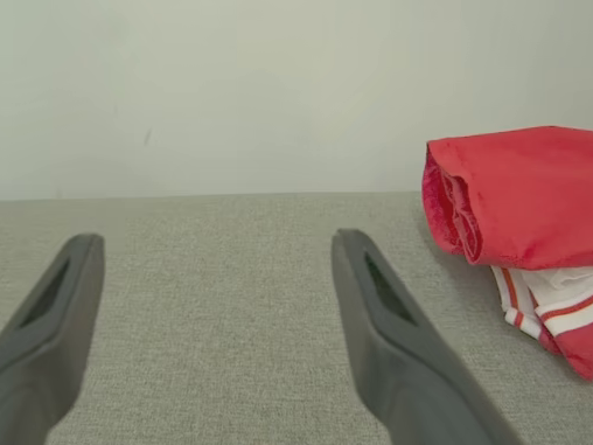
Let me know the depth of the spot at (130, 98). (Unit: inches) No need to be exact. 25 inches
Measure how far the spot at (81, 65) and the spot at (7, 356) are from each other. (Unit: inches) No need to be exact. 24 inches
The spot at (55, 26) is how far from the camera, in inches? No need to be exact. 24 inches
Estimate depth: the spot at (81, 65). (Unit: inches) No need to be exact. 25 inches
